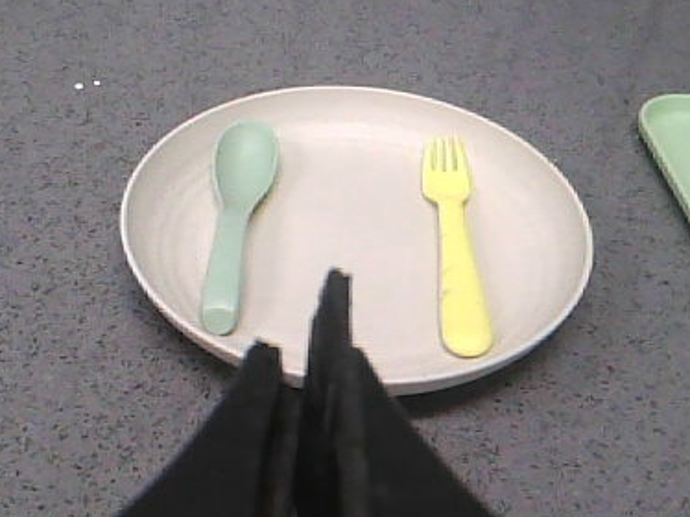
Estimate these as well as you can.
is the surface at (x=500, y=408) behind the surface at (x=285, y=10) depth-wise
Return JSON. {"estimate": false}
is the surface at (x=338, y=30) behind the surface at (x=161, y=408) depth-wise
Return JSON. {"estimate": true}
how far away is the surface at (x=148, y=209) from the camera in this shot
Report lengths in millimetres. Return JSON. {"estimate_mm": 445}
